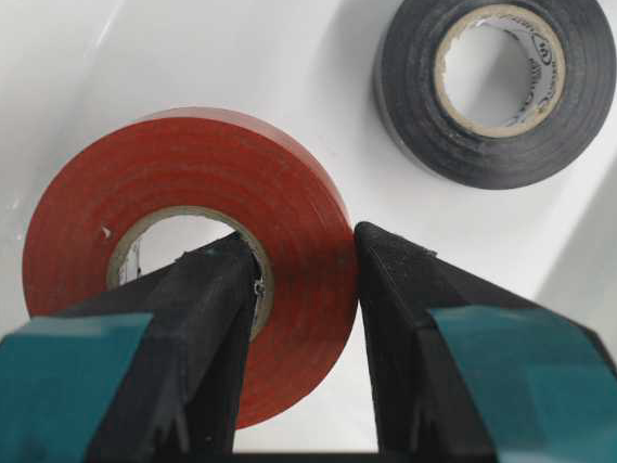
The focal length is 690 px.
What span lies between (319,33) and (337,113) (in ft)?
0.082

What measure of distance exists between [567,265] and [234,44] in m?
0.126

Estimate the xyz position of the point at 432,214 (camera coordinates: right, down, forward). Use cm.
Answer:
(3.9, -0.5, 21.7)

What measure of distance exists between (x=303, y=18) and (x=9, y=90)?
88 mm

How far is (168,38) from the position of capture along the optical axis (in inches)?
8.19

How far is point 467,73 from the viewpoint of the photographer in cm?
21.1

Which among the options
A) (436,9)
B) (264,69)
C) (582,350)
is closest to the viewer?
(582,350)

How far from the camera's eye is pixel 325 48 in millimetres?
211

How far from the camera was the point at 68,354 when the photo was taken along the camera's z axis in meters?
0.093

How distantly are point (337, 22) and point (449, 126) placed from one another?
0.049 m

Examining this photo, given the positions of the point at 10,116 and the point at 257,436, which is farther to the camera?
the point at 257,436

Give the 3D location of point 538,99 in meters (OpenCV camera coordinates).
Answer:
(0.068, -0.039, 0.203)

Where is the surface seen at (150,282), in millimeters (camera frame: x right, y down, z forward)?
(-28, 9, 121)

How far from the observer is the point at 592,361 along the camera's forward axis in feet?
0.296

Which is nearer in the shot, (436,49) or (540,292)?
(436,49)

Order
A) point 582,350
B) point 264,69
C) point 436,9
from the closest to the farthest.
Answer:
1. point 582,350
2. point 436,9
3. point 264,69

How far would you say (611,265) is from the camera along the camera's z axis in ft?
0.720

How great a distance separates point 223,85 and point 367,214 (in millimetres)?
60

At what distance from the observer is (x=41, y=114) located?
20.4 cm

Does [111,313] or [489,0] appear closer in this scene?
[111,313]

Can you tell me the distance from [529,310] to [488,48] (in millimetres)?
127

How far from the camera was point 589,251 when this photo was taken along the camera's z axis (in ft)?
0.724

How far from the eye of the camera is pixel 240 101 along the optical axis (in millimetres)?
211
